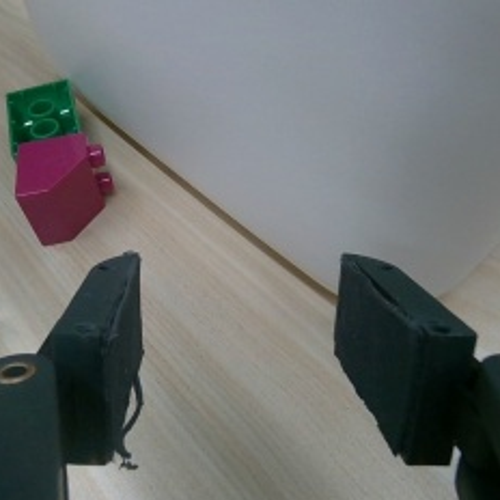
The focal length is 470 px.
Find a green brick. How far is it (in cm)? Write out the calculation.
Pixel: (44, 117)
Opposite edges: (9, 125), (74, 109)
Size in the image = sqrt((74 - 9)^2 + (125 - 109)^2) = 67 px
True size: about 3.2 cm
Distance = focal length * true size / size in the image = 470 * 3.2 / 67 = 22.4 cm
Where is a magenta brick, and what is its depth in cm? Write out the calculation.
Pixel: (61, 188)
Opposite edges: (47, 138), (77, 232)
Size in the image = sqrt((77 - 47)^2 + (232 - 138)^2) = 99 px
True size: about 4.1 cm
Distance = focal length * true size / size in the image = 470 * 4.1 / 99 = 19.5 cm
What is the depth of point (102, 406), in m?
0.074
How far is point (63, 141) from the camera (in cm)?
19.4
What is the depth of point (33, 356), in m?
0.073
